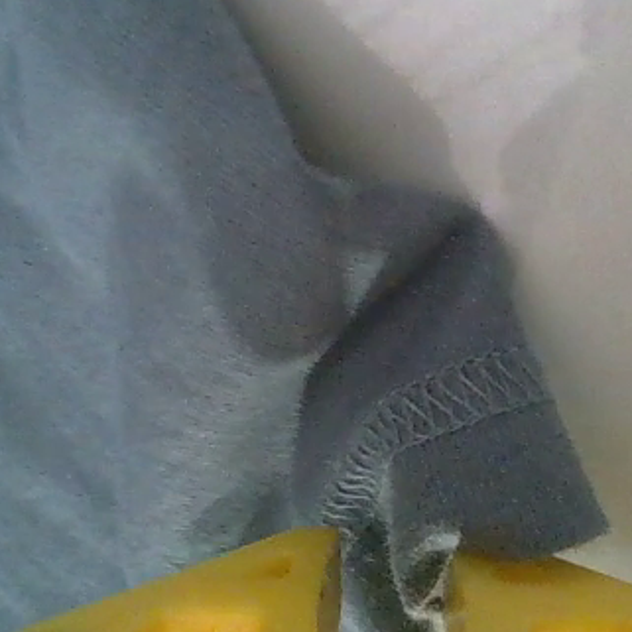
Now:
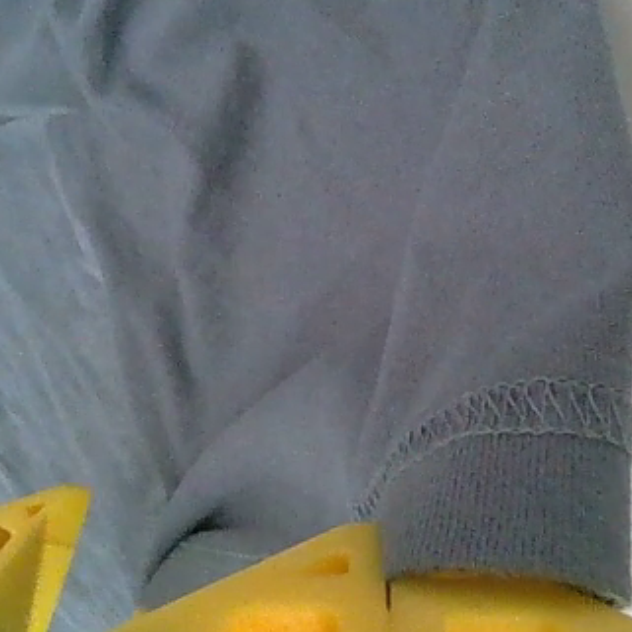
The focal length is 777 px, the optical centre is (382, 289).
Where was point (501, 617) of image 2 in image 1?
moved
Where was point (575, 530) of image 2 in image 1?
on the gripper
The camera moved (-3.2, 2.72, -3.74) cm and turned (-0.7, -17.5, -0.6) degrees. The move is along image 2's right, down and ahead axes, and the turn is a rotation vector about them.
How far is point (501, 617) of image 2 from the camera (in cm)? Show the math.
Match in image 1: it moved, so can't triangulate
Depth ≈ 7.1 cm
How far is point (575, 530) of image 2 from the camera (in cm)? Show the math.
Match in image 1: it moves with the camera, so can't triangulate
Depth ≈ 7.4 cm
